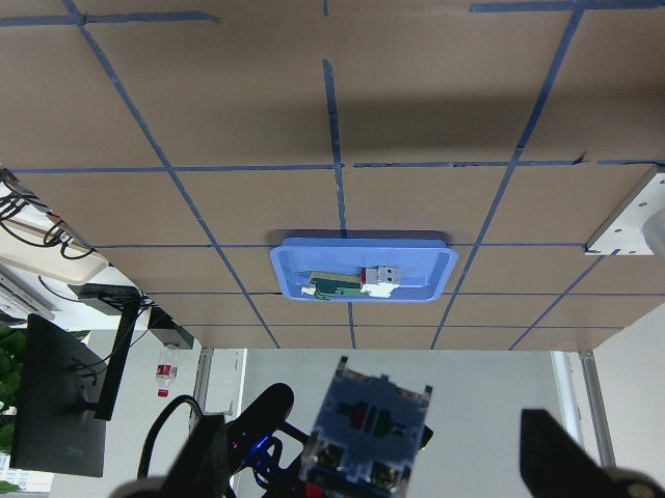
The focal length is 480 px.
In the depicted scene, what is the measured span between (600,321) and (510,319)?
22.9 cm

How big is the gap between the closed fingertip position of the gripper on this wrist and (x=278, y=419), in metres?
0.192

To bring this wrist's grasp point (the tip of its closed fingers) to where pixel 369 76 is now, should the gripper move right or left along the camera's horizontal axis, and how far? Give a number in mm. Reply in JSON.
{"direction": "right", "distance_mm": 26}

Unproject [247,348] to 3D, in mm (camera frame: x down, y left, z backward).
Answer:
(312, 273, -1520)

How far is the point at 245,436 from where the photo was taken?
32.4cm

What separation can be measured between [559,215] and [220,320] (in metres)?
0.867

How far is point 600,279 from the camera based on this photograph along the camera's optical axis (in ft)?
3.256

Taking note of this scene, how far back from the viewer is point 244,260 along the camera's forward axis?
3.101ft

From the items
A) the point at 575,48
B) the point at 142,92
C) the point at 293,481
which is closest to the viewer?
the point at 293,481

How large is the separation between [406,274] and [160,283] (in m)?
0.533

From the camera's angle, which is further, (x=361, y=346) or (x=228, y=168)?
(x=361, y=346)

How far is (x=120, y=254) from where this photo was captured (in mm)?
932

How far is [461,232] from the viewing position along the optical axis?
0.829 meters

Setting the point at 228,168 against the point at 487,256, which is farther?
the point at 487,256

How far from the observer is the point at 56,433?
3.529ft

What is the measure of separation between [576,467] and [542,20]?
0.459m

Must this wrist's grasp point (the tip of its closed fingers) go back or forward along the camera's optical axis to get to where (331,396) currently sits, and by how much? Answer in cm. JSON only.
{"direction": "back", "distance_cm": 2.0}

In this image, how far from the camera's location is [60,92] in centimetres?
55.1

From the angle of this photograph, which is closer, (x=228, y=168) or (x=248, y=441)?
(x=248, y=441)

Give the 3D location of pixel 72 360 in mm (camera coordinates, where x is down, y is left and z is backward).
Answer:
(275, 647, -1188)

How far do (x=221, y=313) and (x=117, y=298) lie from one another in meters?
0.301

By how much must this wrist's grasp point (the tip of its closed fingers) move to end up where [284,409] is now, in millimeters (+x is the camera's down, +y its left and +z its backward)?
(55, 47, -179)

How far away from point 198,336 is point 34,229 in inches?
23.61

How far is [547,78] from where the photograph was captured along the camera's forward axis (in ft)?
1.705

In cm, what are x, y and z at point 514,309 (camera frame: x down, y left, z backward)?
(14.6, -43.3, -116.4)

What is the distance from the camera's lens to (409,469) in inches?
5.07

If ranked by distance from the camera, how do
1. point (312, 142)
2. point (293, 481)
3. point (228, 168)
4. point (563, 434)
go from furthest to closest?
point (228, 168), point (312, 142), point (293, 481), point (563, 434)
